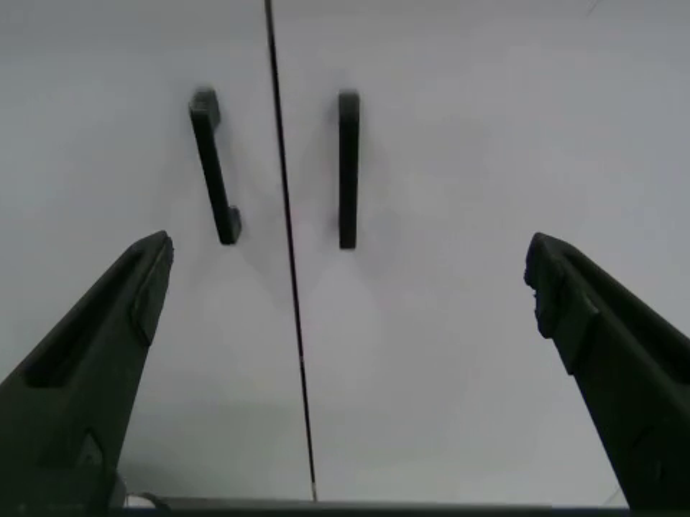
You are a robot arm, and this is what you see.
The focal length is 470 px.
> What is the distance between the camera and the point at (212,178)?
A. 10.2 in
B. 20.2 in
A
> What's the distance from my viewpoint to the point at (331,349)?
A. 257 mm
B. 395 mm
B
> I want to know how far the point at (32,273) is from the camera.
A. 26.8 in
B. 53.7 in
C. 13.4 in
C
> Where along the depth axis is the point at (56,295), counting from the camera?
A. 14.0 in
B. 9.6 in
A
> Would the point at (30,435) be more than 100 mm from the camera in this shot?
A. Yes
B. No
B
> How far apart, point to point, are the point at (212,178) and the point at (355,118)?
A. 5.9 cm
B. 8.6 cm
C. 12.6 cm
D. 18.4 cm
B
